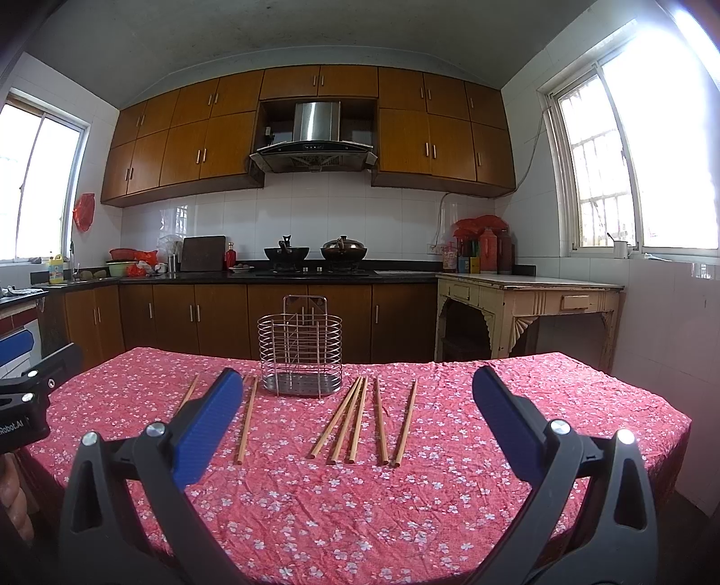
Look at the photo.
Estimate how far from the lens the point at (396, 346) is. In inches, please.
65.9
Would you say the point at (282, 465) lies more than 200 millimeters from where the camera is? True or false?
true
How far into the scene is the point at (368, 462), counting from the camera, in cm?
28.4
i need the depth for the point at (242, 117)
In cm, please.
161.7
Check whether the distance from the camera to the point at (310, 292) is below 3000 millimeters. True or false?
true
